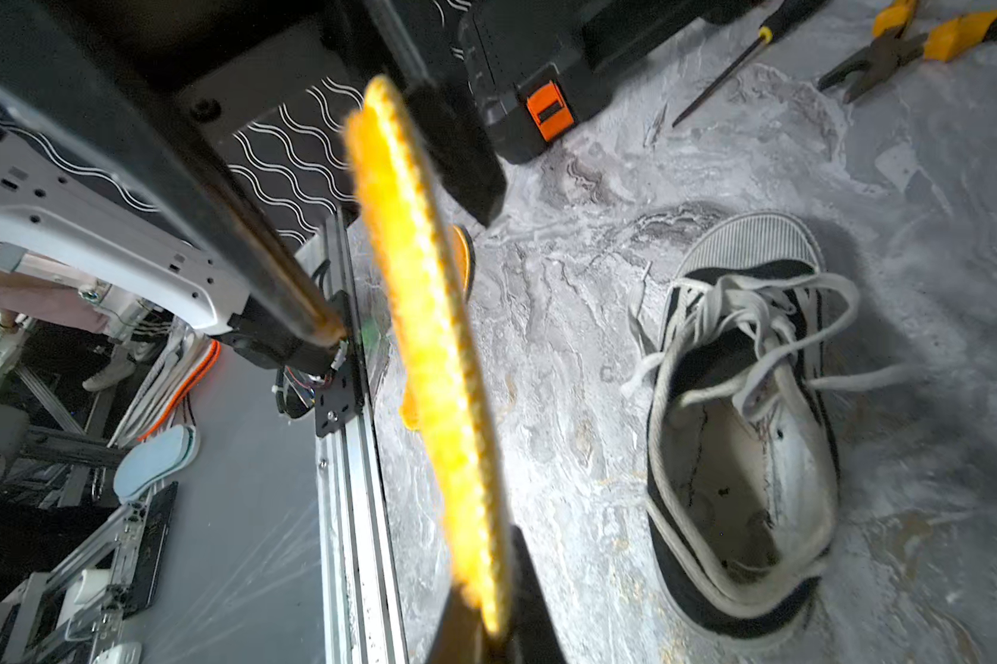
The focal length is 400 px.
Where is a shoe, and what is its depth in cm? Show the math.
Position in the image: (742, 466)
Edges: (668, 594), (810, 234)
Size in pixels = sqrt((810 - 668)^2 + (594 - 234)^2) = 387 px
Actual size: about 21.8 cm
Distance = focal length * actual size / size in pixels = 400 * 21.8 / 387 = 22.5 cm
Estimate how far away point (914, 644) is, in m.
0.188
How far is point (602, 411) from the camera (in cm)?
30.9
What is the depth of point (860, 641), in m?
0.196
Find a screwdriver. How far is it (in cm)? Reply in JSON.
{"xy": [778, 25], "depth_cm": 35.0}
